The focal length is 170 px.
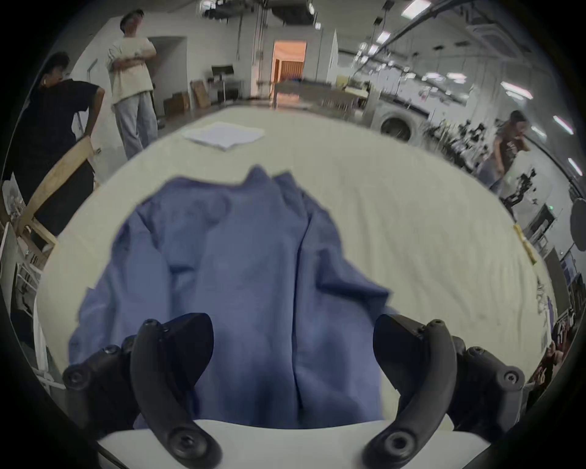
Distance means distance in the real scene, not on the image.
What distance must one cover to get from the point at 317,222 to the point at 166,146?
47.7 centimetres

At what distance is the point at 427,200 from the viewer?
1.082ft

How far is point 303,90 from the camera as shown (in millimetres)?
1191

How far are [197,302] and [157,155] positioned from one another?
1.368 ft

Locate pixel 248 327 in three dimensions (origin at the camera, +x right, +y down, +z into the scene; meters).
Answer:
(-0.039, 0.081, 0.133)

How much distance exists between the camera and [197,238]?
0.18 meters

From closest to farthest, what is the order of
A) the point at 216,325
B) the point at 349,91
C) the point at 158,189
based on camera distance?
the point at 216,325 → the point at 158,189 → the point at 349,91

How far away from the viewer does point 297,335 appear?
5.14 inches

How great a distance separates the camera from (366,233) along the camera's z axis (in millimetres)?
231

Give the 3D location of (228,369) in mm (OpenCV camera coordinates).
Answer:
(-54, 111, 108)

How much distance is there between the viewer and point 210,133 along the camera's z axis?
40.1 centimetres

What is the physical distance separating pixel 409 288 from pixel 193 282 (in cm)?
24.8

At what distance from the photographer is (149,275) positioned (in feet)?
0.46

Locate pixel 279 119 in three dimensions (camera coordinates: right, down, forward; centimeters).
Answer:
(-5.6, -45.5, 58.4)

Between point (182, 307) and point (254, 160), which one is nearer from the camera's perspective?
point (182, 307)

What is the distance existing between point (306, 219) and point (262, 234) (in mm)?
58

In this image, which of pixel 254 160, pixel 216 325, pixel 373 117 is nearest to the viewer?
pixel 216 325

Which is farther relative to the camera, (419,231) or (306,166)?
(306,166)

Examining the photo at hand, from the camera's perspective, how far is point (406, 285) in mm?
182

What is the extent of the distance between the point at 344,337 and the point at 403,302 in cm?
9.3

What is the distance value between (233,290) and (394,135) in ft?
6.96

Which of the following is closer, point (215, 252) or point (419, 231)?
point (215, 252)

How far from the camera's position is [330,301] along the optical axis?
0.15 metres
